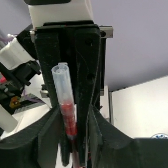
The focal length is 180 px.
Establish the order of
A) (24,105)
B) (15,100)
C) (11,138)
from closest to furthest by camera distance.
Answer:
(11,138) < (24,105) < (15,100)

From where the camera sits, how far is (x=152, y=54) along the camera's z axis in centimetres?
71.1

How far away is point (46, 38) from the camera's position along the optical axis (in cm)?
15.0

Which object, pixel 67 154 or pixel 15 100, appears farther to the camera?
pixel 15 100

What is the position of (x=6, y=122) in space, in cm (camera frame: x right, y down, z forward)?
(-39.3, 19.4, 87.3)

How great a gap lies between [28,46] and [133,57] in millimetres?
512

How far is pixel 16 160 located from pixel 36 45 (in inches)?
4.70

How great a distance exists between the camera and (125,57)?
0.728m

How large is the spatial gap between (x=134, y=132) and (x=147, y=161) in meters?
0.604

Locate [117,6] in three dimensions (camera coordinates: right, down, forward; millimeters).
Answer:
(114, -266, 606)

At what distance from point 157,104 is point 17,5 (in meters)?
0.616

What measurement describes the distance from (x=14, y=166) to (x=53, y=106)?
118 millimetres

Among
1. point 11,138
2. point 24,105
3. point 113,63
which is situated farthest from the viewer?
point 24,105

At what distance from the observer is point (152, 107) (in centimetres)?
63.5

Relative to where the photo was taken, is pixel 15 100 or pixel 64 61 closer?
pixel 64 61

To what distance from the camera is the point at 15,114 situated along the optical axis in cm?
101.3

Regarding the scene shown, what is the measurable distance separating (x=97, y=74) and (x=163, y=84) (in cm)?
59.4

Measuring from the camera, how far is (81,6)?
0.156 m

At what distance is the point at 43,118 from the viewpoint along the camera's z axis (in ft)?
0.353

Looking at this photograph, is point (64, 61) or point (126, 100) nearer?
point (64, 61)

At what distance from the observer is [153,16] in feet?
2.026

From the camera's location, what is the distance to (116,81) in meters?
0.811

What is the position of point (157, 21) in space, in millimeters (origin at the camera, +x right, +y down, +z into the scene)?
(264, -224, 627)
